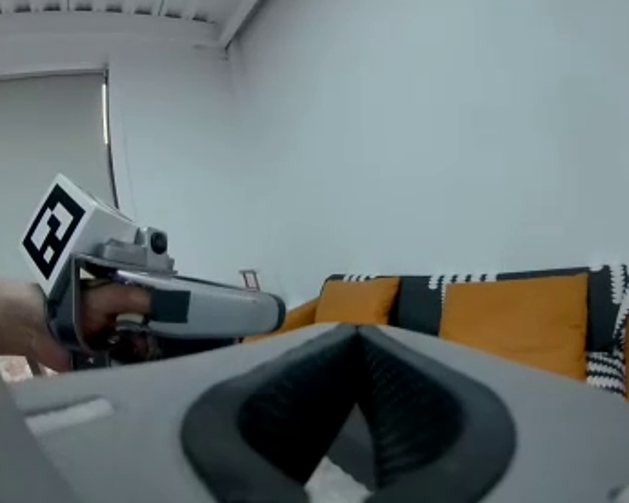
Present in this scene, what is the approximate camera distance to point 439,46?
2.658 ft

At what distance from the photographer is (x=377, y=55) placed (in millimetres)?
1031

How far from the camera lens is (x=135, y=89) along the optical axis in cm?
169.2

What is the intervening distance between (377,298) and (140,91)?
215.1 cm

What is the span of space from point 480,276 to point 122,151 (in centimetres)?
223.8

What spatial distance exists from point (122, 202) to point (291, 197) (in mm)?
1147

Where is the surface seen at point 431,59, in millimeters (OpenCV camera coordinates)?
(453, -755, 852)

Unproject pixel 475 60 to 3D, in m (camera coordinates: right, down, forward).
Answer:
(0.572, -0.674, 0.729)

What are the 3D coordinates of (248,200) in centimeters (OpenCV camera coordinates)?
(-51.2, -37.6, 208.8)

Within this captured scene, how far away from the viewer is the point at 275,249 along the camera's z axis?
1.955 m

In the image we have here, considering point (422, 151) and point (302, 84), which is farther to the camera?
point (302, 84)

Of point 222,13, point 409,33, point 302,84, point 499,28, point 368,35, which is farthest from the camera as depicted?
point 222,13

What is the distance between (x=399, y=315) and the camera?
119.5cm

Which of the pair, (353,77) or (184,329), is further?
(353,77)

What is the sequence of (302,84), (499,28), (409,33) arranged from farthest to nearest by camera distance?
(302,84)
(409,33)
(499,28)

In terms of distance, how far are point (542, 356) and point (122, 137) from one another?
8.171ft

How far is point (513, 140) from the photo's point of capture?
28.66 inches

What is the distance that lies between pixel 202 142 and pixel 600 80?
7.521ft

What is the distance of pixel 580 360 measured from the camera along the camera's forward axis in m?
0.545

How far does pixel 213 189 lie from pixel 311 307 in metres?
1.136

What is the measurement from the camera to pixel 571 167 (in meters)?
0.610

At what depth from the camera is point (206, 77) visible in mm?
1937

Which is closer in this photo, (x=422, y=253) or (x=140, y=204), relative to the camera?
(x=422, y=253)
